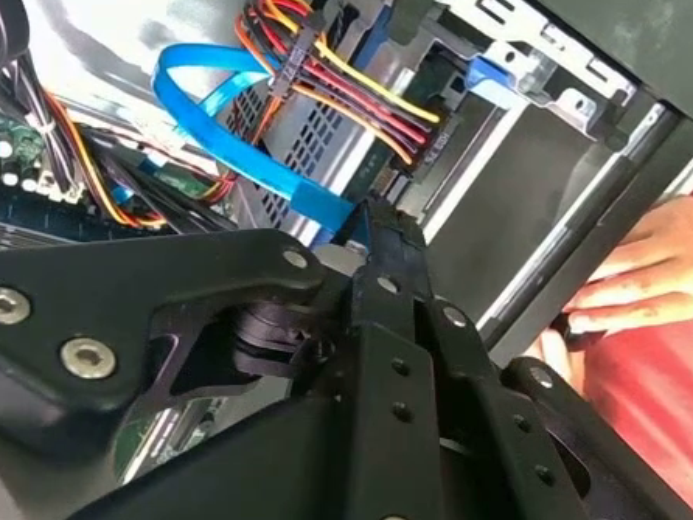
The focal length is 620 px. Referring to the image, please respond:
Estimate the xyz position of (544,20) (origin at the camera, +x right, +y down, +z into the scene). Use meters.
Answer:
(0.055, -0.066, 0.172)

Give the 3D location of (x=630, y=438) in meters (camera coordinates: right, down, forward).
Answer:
(0.329, 0.208, 0.712)

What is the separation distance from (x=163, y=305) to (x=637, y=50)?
164mm

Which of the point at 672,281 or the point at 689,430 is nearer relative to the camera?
the point at 672,281

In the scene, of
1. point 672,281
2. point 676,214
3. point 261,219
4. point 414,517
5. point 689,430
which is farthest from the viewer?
point 689,430

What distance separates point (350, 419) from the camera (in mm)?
77

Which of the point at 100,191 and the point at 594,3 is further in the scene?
the point at 100,191

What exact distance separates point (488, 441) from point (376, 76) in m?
0.146

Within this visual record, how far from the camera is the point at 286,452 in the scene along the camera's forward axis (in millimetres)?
75

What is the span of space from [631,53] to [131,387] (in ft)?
0.574

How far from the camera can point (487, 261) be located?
259mm

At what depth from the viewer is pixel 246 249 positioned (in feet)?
0.350

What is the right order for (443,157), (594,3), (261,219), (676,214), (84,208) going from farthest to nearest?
(676,214), (84,208), (261,219), (443,157), (594,3)

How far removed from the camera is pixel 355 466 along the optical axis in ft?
0.226

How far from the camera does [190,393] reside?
107 millimetres

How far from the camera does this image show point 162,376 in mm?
97

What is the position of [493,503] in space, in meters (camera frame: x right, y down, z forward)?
(0.019, 0.032, 0.081)

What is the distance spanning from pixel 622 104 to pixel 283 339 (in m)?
0.150

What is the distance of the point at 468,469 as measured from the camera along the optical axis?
8.8cm

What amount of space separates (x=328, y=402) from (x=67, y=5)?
26.8 centimetres

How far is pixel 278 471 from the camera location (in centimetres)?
7.2

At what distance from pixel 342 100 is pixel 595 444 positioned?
122mm

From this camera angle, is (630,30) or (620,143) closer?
(630,30)
